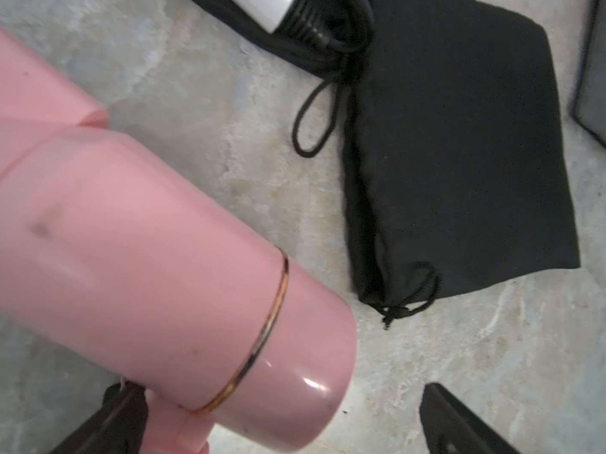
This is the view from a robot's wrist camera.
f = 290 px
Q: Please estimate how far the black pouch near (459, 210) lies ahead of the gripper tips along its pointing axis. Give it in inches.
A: About 4.7 inches.
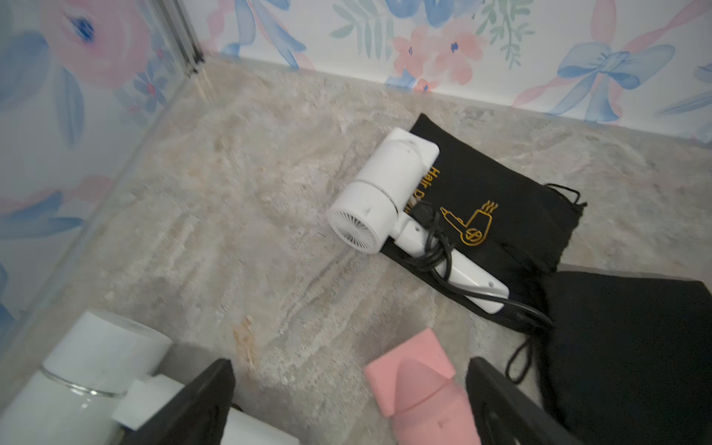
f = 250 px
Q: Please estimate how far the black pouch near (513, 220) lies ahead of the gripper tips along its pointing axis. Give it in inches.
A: About 8.6 inches.
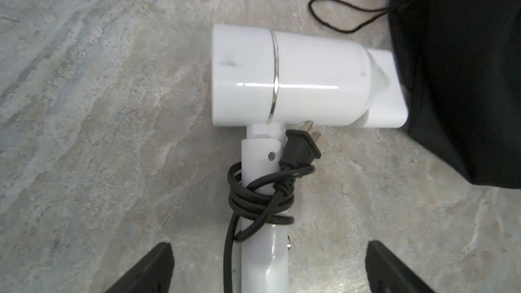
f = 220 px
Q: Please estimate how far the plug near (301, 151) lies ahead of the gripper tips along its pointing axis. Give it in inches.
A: About 2.3 inches.
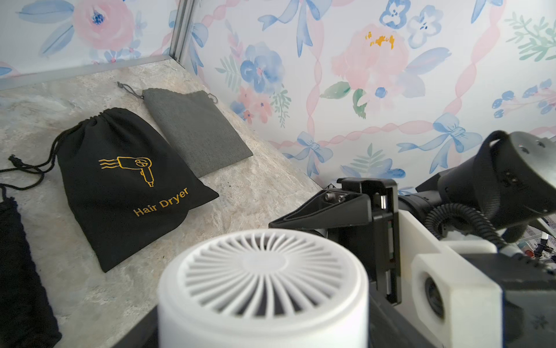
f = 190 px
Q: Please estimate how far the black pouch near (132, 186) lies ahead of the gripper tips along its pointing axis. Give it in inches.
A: About 7.6 inches.
